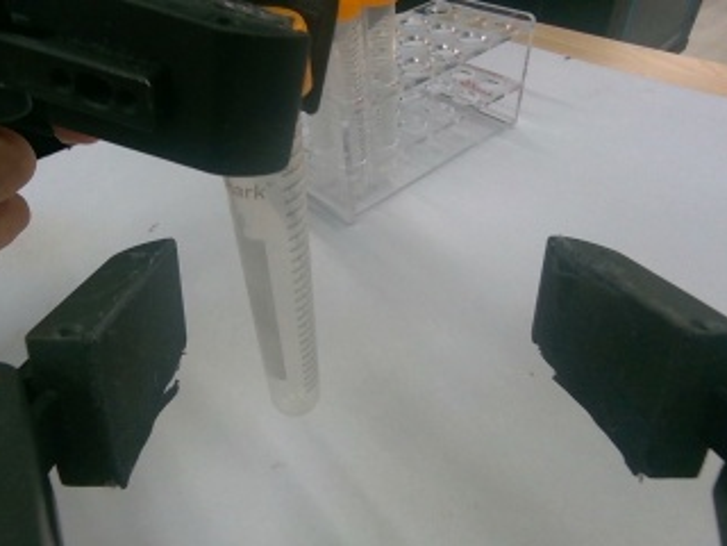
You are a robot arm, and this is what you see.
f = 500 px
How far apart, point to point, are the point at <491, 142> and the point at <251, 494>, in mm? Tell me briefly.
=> Taking depth into account, the point at <491, 142> and the point at <251, 494> are 271 mm apart.
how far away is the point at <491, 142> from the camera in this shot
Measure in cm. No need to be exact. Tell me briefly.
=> The range from the camera to the point at <491, 142> is 35 cm.
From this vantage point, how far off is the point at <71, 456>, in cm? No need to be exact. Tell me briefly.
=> The distance from the camera to the point at <71, 456> is 7 cm.
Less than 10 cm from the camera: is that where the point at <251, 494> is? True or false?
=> false
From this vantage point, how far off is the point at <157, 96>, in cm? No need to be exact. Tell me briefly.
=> Seen from the camera, the point at <157, 96> lies at a depth of 7 cm.
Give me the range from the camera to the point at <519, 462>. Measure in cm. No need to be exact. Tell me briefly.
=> Along the camera's viewing axis, the point at <519, 462> is 19 cm out.
